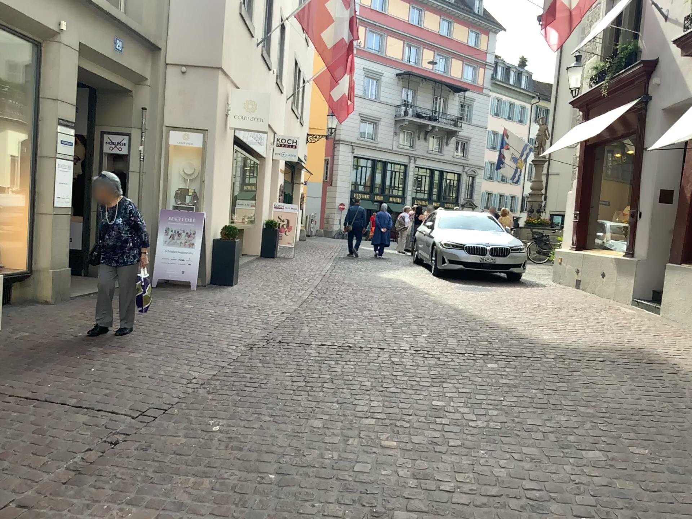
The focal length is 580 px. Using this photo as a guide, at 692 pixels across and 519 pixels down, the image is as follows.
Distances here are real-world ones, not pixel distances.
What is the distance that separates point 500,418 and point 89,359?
310 centimetres

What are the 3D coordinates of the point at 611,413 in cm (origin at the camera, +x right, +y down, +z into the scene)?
(176, 100, 375)

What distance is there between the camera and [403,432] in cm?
337

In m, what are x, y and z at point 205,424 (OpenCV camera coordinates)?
(-0.80, 0.98, 3.41)

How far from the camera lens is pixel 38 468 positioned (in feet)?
9.16

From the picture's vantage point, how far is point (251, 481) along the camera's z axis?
2.73 meters

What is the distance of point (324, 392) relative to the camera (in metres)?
4.08

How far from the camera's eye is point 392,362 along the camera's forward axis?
4.91m

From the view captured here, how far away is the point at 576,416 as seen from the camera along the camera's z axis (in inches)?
145

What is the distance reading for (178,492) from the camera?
2.62 metres

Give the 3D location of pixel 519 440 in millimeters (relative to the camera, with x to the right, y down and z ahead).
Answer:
(1020, 1033, 3283)

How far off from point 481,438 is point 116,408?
224cm

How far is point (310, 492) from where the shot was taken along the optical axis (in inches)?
104

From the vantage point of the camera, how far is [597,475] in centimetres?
287
